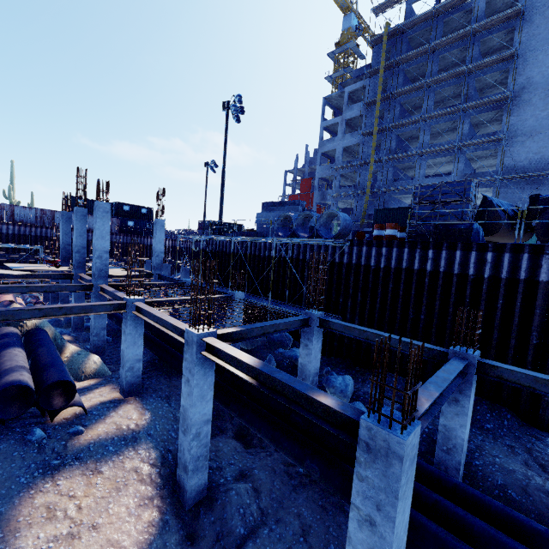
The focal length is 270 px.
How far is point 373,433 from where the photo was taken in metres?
3.66

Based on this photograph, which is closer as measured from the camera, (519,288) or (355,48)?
(519,288)

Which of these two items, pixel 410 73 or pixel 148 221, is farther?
pixel 148 221

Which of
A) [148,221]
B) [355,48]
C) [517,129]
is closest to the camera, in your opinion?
[517,129]

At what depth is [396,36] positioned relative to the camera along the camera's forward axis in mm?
35938

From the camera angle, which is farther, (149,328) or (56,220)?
(56,220)

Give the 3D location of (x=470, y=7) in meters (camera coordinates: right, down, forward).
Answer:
(21.70, -29.58, 30.39)

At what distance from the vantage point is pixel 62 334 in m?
18.1

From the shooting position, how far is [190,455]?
23.3 ft

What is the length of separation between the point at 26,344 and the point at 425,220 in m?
18.4

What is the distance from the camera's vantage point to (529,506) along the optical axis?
698 cm

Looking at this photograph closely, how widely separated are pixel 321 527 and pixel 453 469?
3.78 metres

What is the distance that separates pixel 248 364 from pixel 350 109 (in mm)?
45147

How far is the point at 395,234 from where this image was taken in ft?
44.3

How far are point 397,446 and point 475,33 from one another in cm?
4350

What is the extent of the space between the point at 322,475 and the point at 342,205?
45977 millimetres

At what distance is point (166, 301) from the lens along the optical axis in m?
11.7

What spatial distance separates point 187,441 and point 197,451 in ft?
1.38

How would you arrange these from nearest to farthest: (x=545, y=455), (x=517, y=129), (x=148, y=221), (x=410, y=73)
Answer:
(x=545, y=455), (x=517, y=129), (x=410, y=73), (x=148, y=221)

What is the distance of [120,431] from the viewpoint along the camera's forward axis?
8.72 metres

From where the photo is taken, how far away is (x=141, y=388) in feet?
38.2

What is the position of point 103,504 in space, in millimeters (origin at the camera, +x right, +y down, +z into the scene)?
(-4174, 5618, 6695)

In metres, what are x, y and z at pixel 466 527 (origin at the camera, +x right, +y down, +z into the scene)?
(3.77, 4.97, 5.40)
